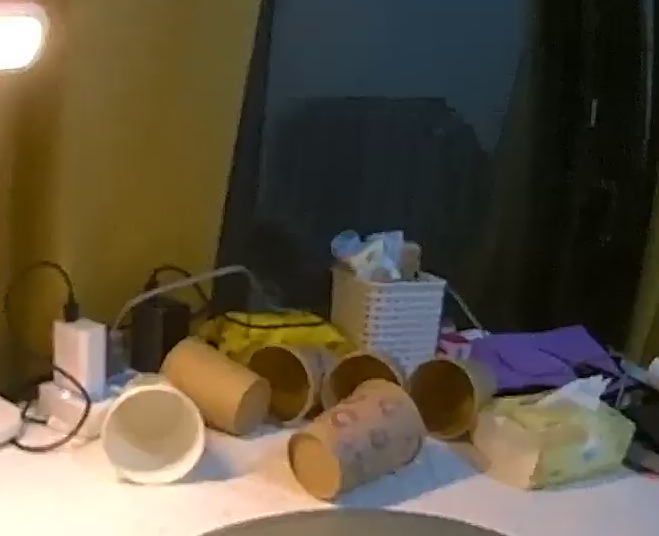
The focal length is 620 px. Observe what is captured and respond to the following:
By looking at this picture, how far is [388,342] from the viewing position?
0.640m

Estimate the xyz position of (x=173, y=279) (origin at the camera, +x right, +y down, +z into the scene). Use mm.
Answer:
(-146, 9, 563)

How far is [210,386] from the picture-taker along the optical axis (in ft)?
1.606

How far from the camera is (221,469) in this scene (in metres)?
0.436

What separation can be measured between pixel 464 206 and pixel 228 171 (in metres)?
0.638

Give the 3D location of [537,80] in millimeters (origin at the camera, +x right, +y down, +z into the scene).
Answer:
(459, -421, 1249)

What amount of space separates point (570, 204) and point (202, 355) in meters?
0.941

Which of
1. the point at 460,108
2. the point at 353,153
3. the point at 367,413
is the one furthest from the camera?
the point at 460,108

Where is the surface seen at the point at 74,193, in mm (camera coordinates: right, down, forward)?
(-213, -70, 489)

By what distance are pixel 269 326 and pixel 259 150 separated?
219mm

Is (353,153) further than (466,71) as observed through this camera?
No

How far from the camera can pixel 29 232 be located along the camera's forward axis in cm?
48.3

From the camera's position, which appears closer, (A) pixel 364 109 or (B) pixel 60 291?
(B) pixel 60 291

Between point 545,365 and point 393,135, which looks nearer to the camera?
point 545,365

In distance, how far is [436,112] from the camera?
3.278 feet

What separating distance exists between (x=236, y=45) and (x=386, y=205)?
429mm

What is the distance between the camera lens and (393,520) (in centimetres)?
38.4

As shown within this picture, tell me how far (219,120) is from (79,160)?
14.0 cm

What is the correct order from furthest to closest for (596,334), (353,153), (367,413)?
(596,334), (353,153), (367,413)

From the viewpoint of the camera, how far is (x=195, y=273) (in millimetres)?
597

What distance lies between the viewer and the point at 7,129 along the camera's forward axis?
428 mm

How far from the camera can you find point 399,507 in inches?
15.99

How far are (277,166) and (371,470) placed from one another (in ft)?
1.376
